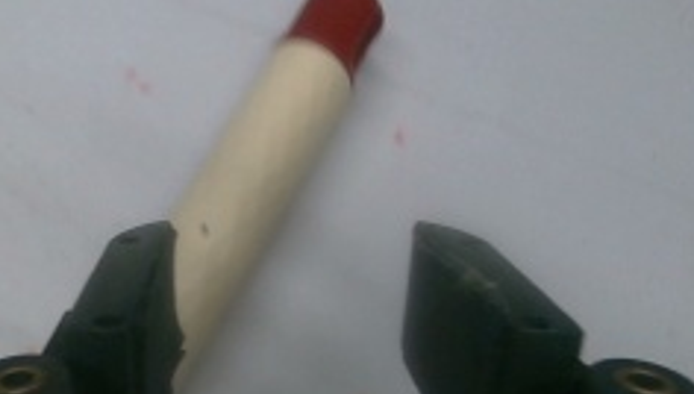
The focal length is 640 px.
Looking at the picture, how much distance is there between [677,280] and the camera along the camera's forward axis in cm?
17.2

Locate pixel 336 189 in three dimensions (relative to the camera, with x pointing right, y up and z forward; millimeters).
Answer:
(-3, 2, 169)

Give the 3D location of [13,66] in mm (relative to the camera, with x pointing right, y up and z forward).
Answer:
(-95, 38, 173)

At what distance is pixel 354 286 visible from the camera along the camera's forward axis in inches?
6.12

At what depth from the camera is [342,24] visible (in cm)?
17.5

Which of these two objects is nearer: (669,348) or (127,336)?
(127,336)

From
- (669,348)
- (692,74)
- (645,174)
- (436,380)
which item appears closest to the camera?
(436,380)

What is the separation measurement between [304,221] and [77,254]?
0.057m

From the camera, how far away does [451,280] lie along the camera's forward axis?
91 mm

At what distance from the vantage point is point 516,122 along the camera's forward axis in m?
0.191

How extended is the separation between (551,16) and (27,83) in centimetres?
15.9

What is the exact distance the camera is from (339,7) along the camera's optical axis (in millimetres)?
178

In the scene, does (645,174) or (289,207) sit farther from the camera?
(645,174)

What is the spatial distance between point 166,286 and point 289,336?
60mm

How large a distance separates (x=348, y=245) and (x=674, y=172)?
94mm

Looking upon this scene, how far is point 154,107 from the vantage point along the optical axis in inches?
6.84

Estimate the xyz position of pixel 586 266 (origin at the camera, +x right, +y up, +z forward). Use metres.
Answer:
(0.059, -0.018, 0.170)

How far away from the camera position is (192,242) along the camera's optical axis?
0.140m

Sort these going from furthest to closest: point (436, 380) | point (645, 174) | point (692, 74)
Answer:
1. point (692, 74)
2. point (645, 174)
3. point (436, 380)

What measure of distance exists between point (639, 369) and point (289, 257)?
9.3 centimetres

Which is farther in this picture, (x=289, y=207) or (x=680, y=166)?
(x=680, y=166)

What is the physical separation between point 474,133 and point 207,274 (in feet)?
0.288

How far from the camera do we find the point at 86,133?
0.165 m
